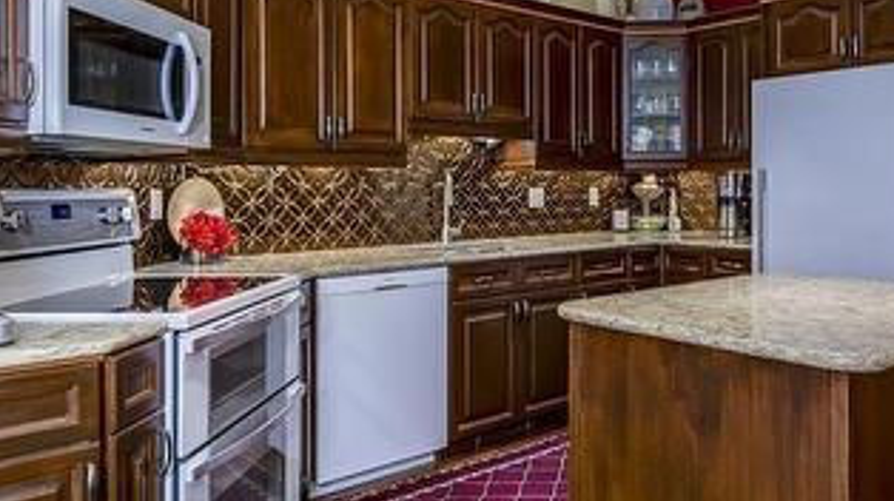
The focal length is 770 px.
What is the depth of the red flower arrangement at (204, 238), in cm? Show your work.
Edges: (177, 235), (239, 235)
True size ≈ 21.9 cm
Apparent size = 239 − 177 = 62 px
Distance = focal length × true size ÷ apparent size = 770 × 21.9 ÷ 62 = 272.0 cm
